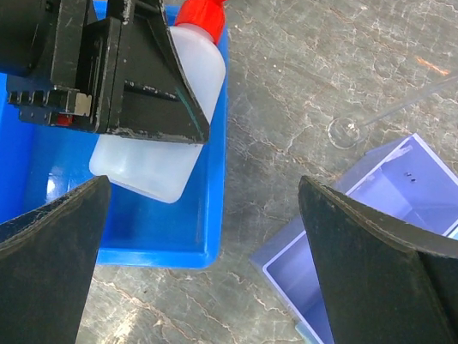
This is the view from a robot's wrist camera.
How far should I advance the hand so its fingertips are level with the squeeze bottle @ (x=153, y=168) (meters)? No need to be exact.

0.04 meters

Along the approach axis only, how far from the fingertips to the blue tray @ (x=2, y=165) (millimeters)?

76 millimeters

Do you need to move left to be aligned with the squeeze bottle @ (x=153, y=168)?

yes

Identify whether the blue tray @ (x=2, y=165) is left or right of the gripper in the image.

left

